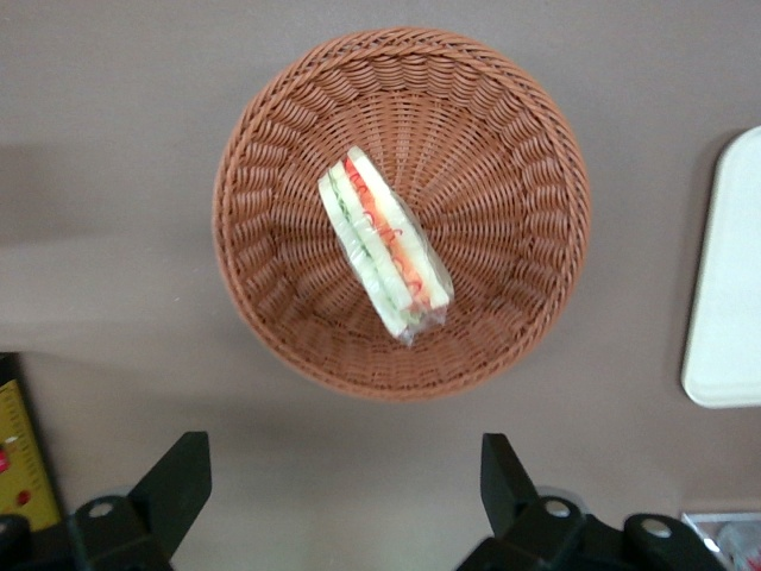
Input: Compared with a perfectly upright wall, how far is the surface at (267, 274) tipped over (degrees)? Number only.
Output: 29
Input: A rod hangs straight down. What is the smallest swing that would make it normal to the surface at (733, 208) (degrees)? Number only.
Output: 1
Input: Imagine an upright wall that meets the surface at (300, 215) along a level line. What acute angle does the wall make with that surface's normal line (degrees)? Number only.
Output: 7
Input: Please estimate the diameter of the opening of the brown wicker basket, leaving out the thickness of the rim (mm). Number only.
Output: 271
